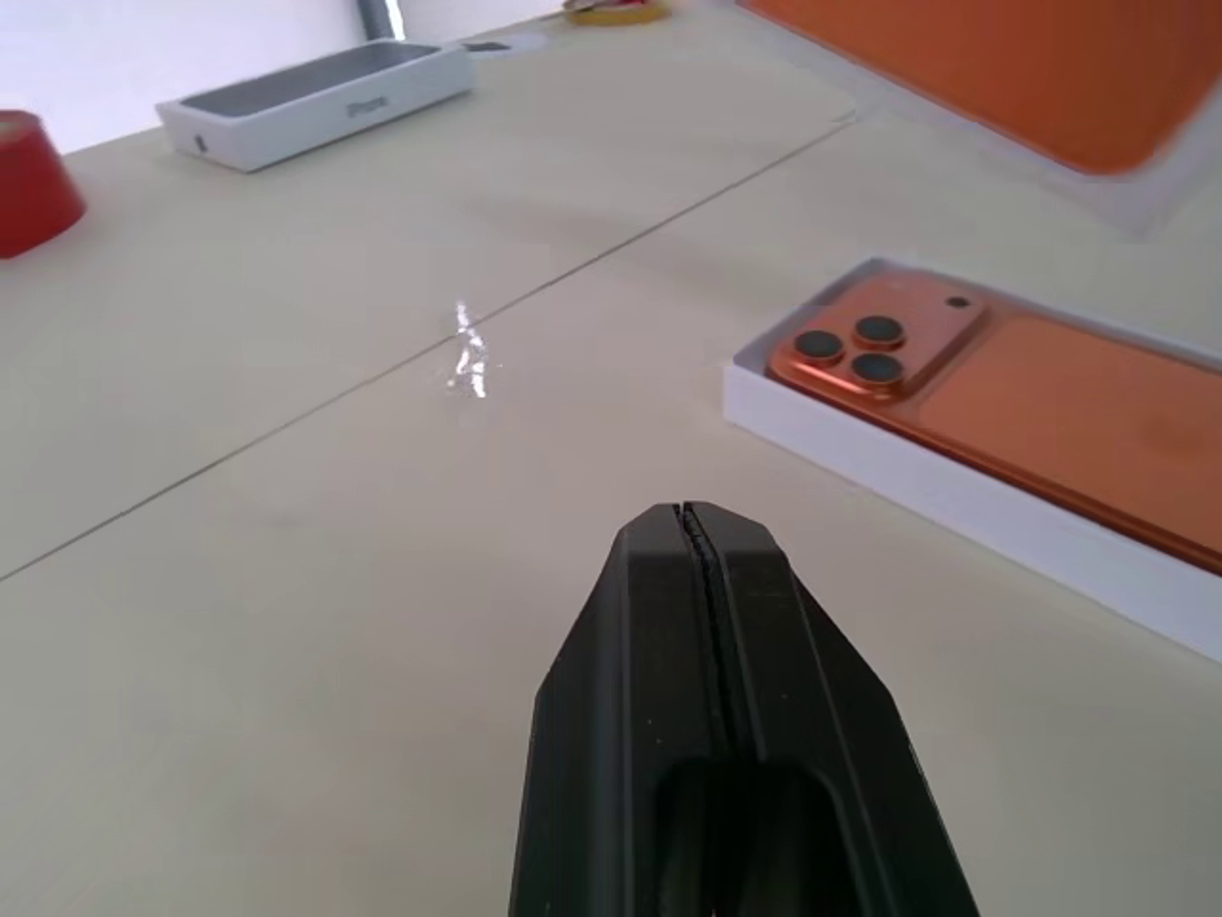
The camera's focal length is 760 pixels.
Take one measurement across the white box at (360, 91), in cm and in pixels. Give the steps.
Physical span ≈ 20.3 cm
Edges: (174, 146), (469, 60)
Apparent span = √((469 - 174)² + (146 - 60)²) = 307 px
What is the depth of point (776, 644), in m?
0.066
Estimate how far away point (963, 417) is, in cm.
19.6
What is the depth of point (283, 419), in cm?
26.0
